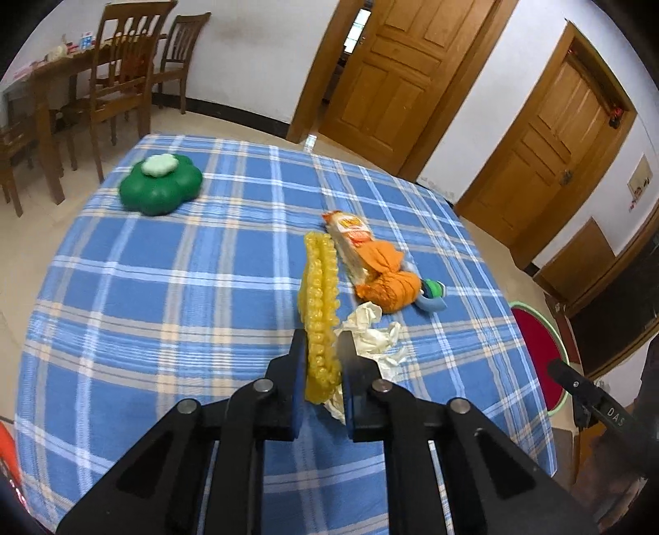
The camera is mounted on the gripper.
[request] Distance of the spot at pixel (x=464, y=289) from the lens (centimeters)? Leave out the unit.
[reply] 29.0
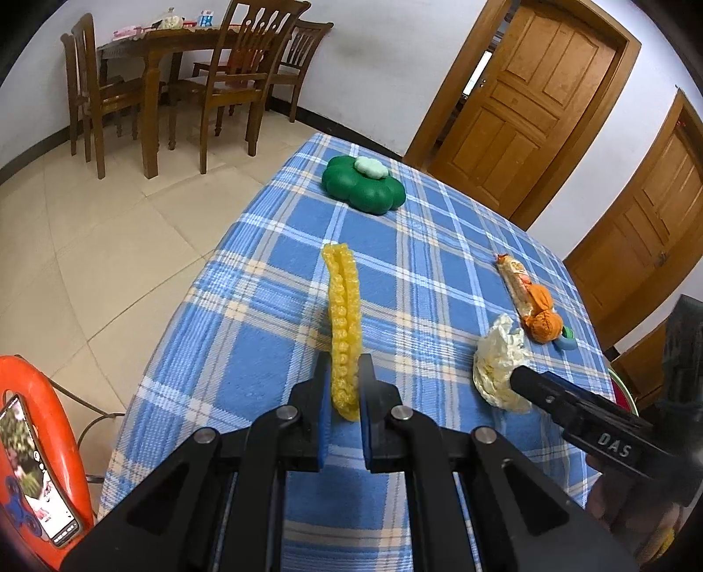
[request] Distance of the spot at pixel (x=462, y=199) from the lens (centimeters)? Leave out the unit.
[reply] 40.2
